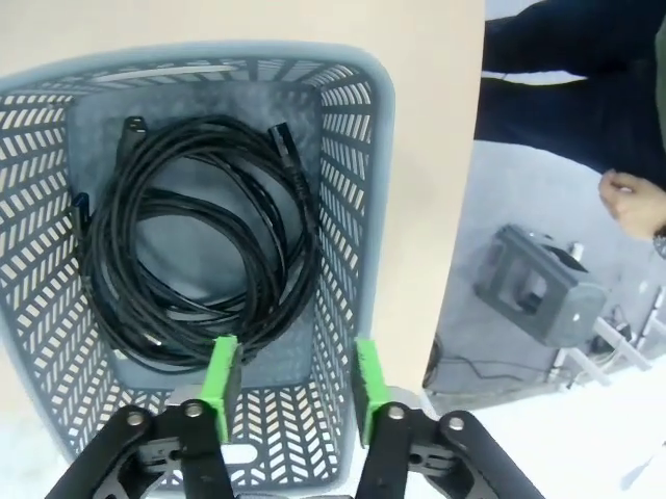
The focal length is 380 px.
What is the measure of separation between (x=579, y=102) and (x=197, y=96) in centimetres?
57.8

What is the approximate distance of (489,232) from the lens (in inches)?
52.10

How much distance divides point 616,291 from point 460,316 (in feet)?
3.389

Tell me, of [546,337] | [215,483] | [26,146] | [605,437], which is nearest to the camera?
[215,483]

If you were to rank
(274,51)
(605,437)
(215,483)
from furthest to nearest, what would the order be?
(605,437)
(274,51)
(215,483)

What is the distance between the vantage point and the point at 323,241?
286 millimetres

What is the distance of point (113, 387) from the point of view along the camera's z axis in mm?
311

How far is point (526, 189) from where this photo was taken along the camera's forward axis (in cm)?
127.4

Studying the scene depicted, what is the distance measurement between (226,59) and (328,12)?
14.0 centimetres

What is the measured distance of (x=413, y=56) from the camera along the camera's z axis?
260mm

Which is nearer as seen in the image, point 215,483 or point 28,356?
point 215,483

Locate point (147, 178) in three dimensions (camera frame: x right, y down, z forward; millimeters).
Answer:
(-127, -55, 235)

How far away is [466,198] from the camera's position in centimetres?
124.6

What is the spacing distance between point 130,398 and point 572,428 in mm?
1996

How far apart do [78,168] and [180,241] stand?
10.4 centimetres

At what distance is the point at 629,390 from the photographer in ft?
5.443

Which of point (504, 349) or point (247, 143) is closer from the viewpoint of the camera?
point (247, 143)

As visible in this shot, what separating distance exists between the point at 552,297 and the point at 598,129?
2.599ft

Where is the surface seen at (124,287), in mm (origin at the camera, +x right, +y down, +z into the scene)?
(-163, 23, 265)

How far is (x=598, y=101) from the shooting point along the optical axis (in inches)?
17.47

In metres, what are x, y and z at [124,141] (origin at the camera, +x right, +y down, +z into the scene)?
(-0.134, -0.075, 0.210)

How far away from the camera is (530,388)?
5.820 feet

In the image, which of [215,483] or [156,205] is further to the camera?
[156,205]
